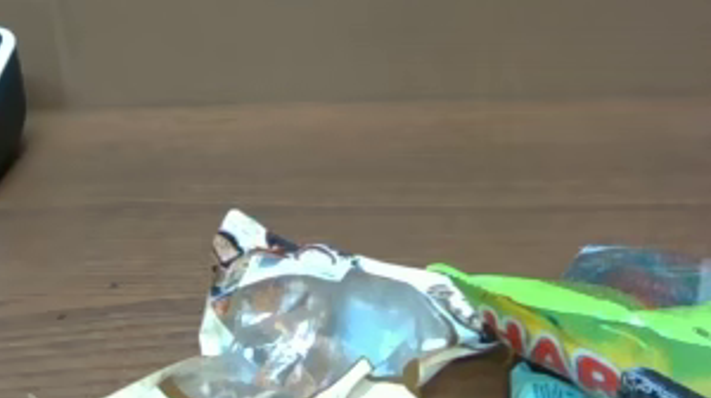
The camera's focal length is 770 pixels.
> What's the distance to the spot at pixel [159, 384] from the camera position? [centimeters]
That's 29.5 centimeters.
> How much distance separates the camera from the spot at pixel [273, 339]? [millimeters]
325 millimeters.
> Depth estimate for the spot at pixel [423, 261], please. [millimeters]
Maybe 445 millimeters.
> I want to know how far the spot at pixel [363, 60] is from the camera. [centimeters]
Roughly 62.8 centimeters.
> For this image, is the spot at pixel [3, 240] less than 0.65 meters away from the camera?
yes
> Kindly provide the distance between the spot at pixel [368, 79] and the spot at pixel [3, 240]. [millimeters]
My estimate is 319 millimeters.
